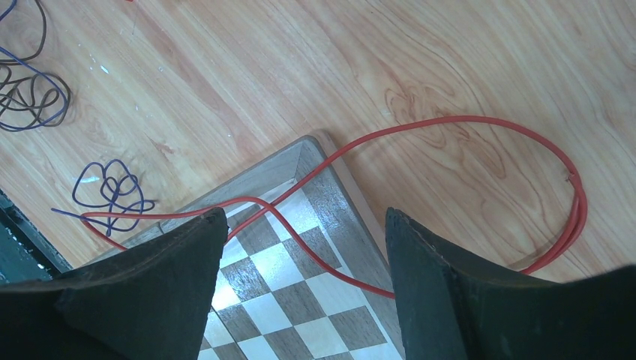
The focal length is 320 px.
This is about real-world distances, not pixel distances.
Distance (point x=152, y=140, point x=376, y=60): 7.1 inches.
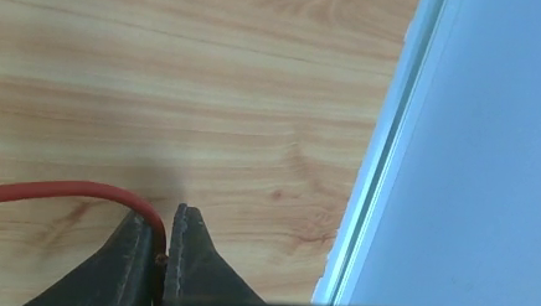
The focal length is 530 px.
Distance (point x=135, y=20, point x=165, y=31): 0.4 inches.
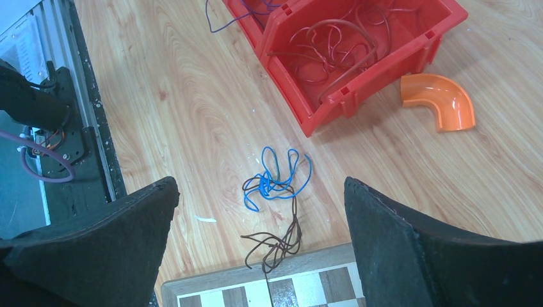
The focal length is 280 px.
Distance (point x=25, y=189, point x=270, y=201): 18.3 inches.
